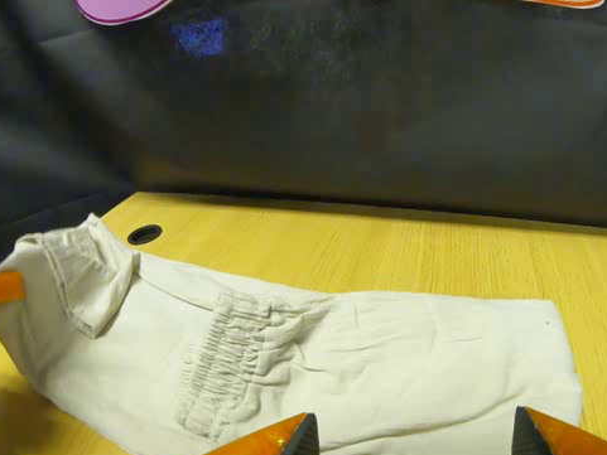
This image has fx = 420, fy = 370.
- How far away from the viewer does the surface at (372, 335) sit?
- 31.7 centimeters
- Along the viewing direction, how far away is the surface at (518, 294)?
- 40.3 centimeters
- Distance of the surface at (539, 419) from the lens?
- 11.0 centimeters
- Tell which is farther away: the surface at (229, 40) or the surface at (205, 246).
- The surface at (205, 246)
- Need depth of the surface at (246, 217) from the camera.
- 65.6 centimeters
